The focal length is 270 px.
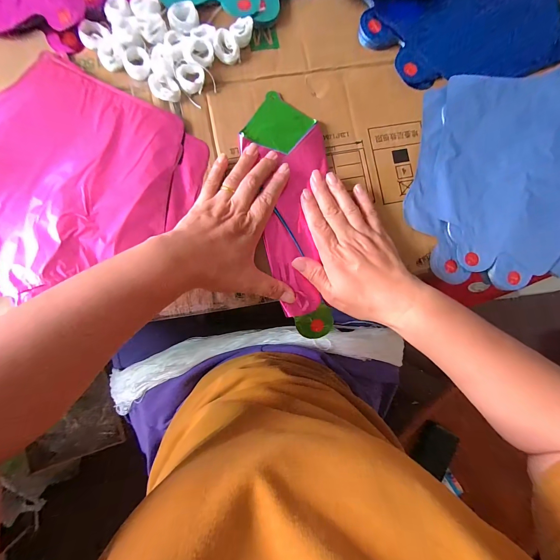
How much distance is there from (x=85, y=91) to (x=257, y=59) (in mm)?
189

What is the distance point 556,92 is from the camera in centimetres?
32.8

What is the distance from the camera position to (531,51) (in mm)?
324

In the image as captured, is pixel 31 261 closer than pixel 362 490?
No

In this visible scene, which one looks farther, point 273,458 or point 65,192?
point 65,192

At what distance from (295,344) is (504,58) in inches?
18.14

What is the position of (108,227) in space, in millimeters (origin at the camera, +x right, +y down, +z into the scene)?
(-174, -53, 274)

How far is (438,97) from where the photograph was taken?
1.031 feet

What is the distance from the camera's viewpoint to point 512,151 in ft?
1.033

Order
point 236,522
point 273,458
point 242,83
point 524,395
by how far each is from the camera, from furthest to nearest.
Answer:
point 242,83
point 524,395
point 273,458
point 236,522

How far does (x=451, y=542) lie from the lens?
139 millimetres

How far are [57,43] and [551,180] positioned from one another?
580mm

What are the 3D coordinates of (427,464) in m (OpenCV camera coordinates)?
(0.341, 0.426, 0.623)

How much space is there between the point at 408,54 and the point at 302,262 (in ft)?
0.900

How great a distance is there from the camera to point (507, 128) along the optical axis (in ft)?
1.046

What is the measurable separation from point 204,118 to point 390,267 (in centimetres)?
25.6

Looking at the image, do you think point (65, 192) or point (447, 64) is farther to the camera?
point (447, 64)

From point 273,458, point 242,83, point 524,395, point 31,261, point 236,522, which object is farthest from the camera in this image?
point 242,83

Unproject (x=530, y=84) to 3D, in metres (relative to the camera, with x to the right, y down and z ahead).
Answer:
(0.302, -0.236, 0.326)

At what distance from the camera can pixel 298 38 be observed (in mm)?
313

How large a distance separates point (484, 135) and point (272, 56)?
0.864 feet

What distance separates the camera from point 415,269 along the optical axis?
1.005ft

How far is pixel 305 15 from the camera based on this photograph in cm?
31.4
